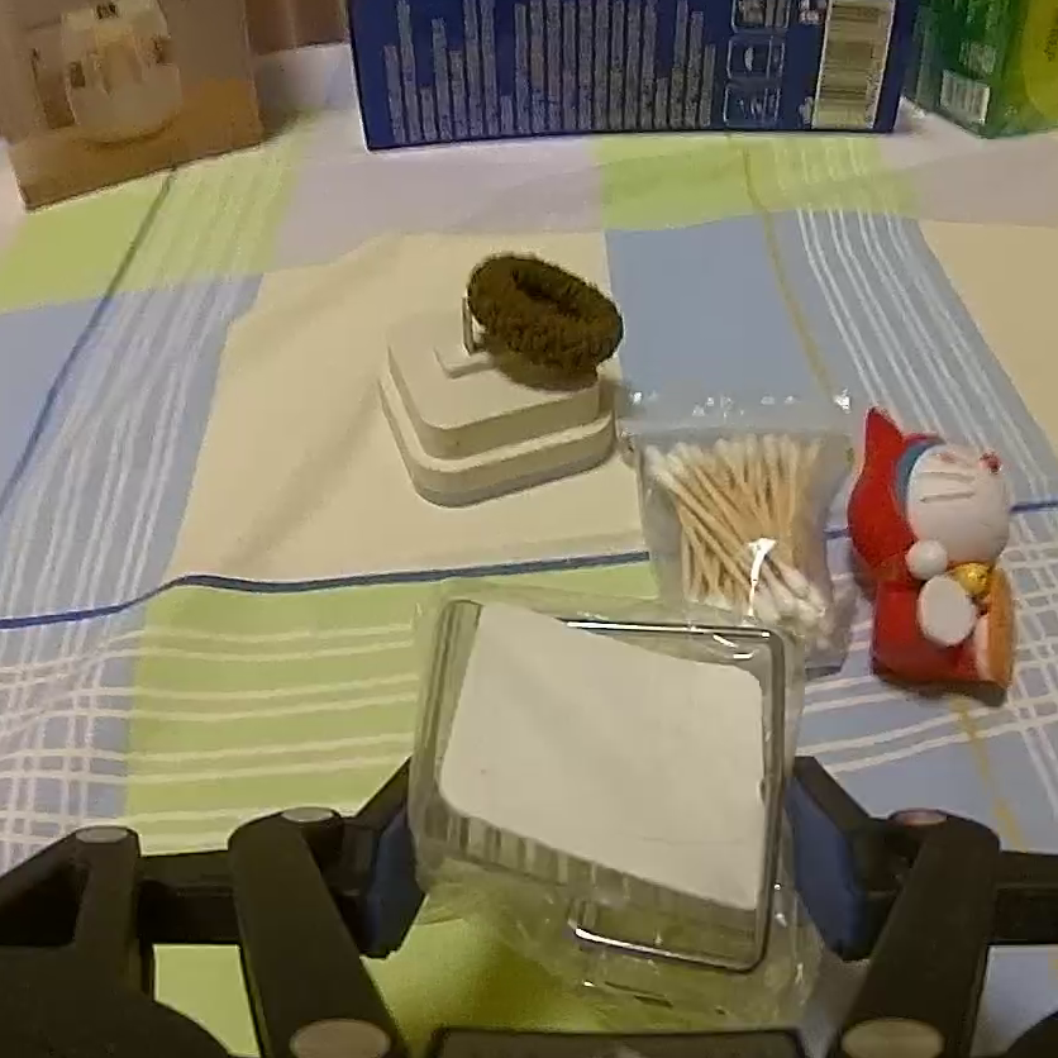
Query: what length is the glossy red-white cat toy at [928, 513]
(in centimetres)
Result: 6.5 cm
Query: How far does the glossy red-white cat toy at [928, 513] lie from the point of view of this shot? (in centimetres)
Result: 23.1 cm
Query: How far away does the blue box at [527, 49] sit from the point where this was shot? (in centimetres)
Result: 40.0 cm
